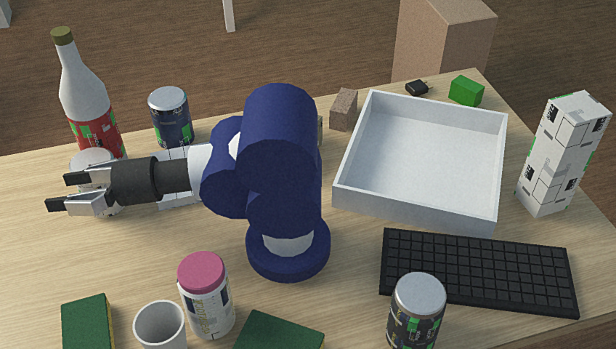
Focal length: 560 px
What depth would a depth sensor at the camera report for the spot at pixel (118,116)?
242cm or so.
Estimate the distance between the camera and the jar near (415,312).
About 73cm.
Farther one, the box near (561,152) or the can near (171,117)?
The can, it's more distant.
What depth would a depth sensor at the camera report for the spot at pixel (322,339)?
That's 80cm.
I need to know: is the spot at pixel (551,342) over 93cm from the camera?
yes
Estimate the distance between the camera and the spot at pixel (274,50).
About 277cm.
